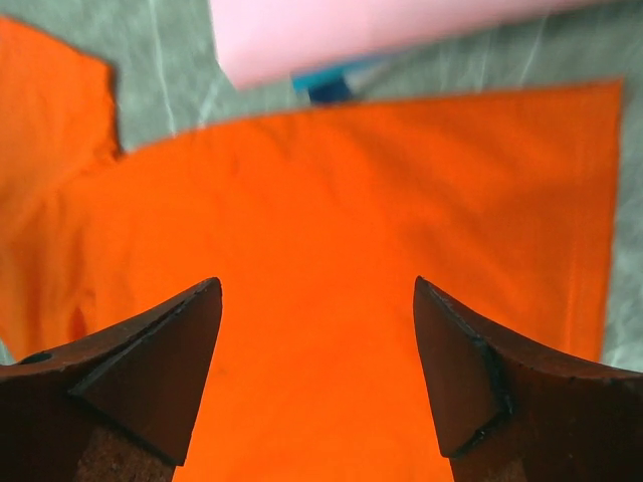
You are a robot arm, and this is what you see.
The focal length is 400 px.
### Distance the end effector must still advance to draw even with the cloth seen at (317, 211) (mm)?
That'd be 115 millimetres.

